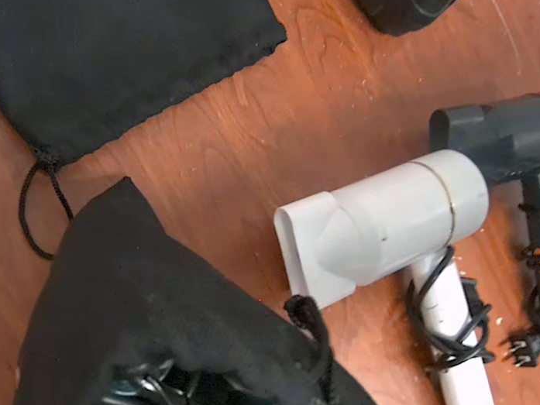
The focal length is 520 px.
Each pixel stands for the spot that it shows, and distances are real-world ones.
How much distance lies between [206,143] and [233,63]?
54 millimetres

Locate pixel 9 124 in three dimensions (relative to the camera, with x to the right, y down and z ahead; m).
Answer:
(-0.152, -0.042, 0.298)

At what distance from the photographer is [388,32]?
1.480ft

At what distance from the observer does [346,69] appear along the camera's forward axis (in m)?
0.432

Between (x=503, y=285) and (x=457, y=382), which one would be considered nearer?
(x=457, y=382)

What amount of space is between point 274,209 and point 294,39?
12.8 centimetres

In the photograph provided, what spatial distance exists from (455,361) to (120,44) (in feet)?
1.011

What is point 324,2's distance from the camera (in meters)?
0.433

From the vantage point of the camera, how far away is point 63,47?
1.014ft

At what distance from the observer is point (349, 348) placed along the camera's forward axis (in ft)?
1.260

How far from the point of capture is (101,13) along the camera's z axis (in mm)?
325

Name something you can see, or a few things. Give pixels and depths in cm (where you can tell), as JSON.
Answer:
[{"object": "white hair dryer", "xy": [386, 231], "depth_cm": 33.8}, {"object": "black drawstring pouch", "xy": [193, 320]}, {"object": "dark slate hair dryer", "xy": [514, 130], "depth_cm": 42.6}]

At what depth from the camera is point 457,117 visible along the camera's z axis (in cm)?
40.6

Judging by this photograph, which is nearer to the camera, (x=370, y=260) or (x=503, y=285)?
(x=370, y=260)

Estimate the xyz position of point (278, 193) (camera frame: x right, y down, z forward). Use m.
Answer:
(0.005, -0.005, 0.378)

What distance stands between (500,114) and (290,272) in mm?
219

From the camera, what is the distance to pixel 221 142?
365mm

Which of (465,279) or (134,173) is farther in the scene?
(465,279)
